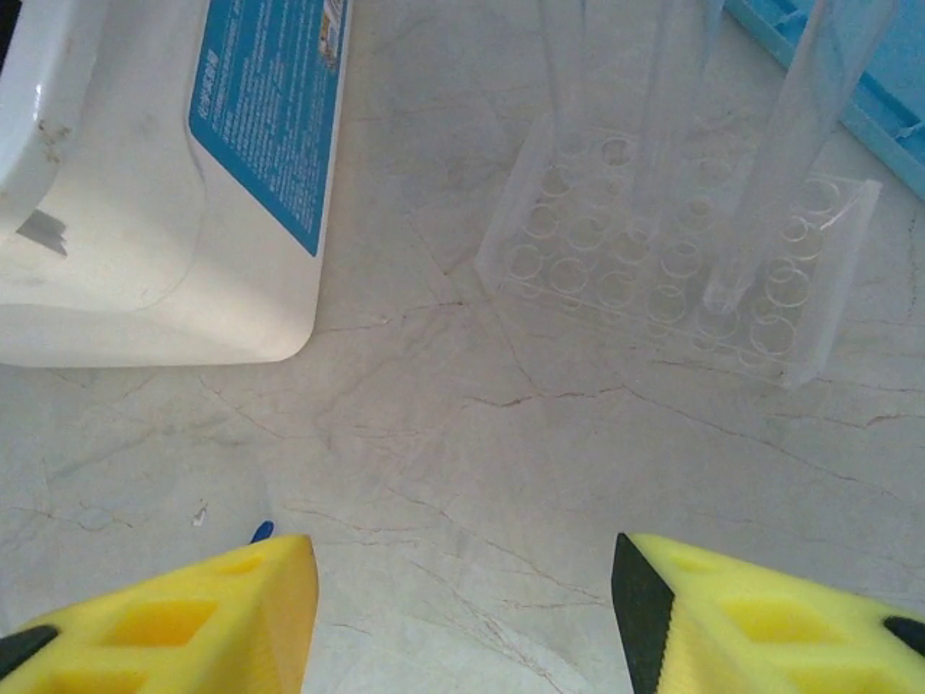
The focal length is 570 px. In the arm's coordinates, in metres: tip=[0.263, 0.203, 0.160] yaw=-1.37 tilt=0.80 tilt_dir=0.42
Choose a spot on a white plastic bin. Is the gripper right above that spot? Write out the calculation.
White plastic bin: pixel (168, 126)
Going straight down, the gripper lands at: (543, 548)
Offset right in the image ≈ -0.092 m
Offset up in the image ≈ 0.119 m
Image right, in the arm's axes = (cos(yaw), sin(yaw)) = (cos(-1.37), sin(-1.37)) = (0.199, -0.980)
Image up, in the arm's axes = (-sin(yaw), cos(yaw)) = (0.980, 0.199)
Move = offset right × image right + offset up × image up = -0.092 × (0.199, -0.980) + 0.119 × (0.980, 0.199) = (0.098, 0.114) m
Target = tip + move = (0.263, 0.203) + (0.098, 0.114) = (0.361, 0.317) m
Length of the move = √(0.098² + 0.114²) = 0.150 m
Lined up (within 0.02 m)? 0.150 ≥ 0.02, so no
